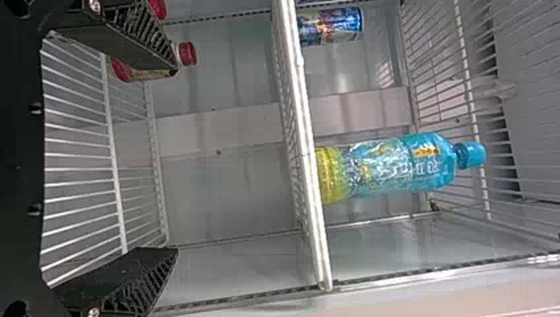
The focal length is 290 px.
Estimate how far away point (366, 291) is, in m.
0.296
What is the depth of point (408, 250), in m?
0.393
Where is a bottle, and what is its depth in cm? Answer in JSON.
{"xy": [411, 163], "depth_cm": 31.0}
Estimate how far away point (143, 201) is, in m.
0.599
